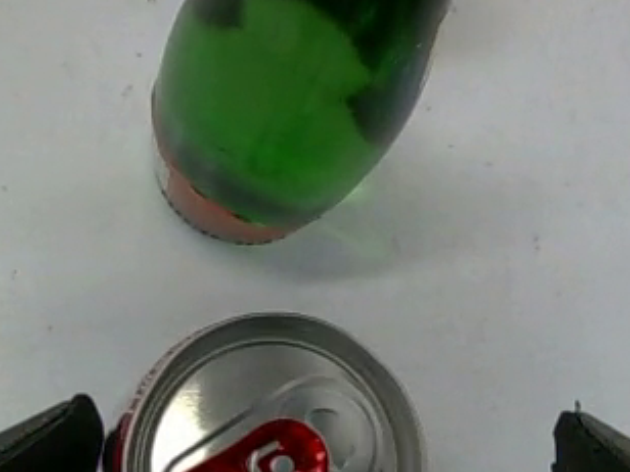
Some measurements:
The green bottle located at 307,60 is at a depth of 7.1 in.
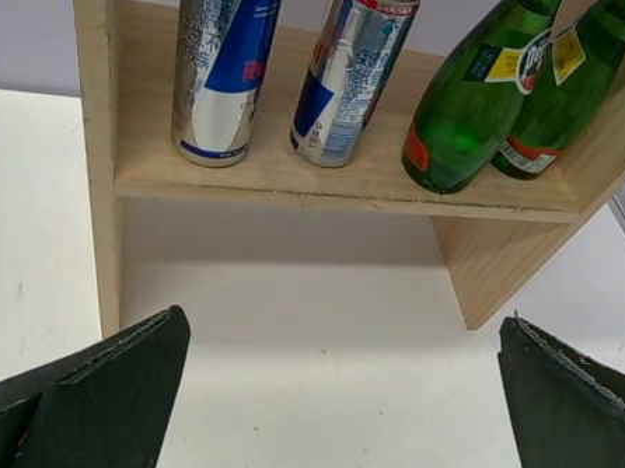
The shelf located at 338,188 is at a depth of 15.6 in.
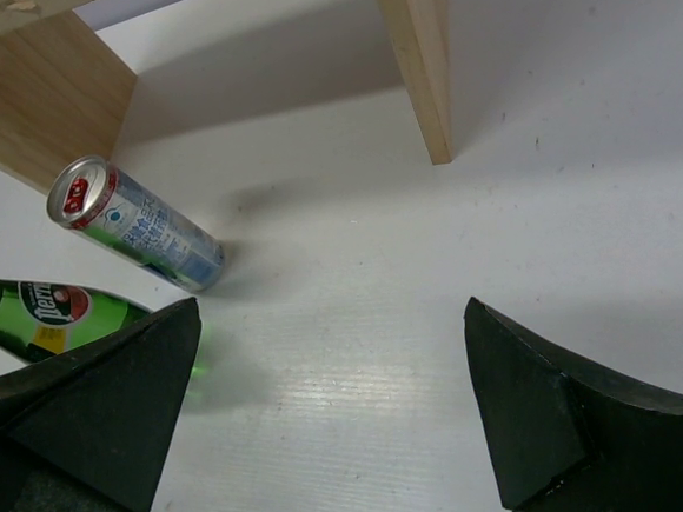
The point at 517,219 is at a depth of 12.7 in.
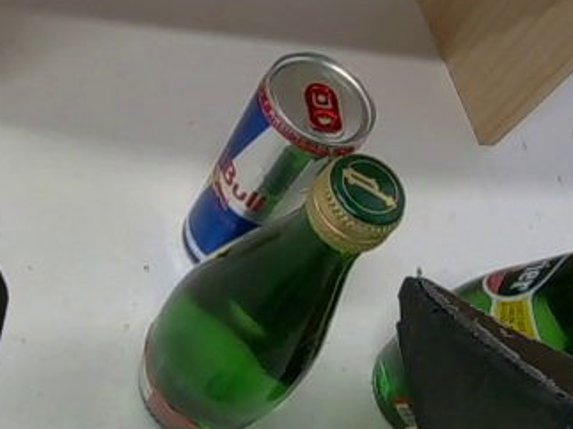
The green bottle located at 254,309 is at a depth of 9.7 in.
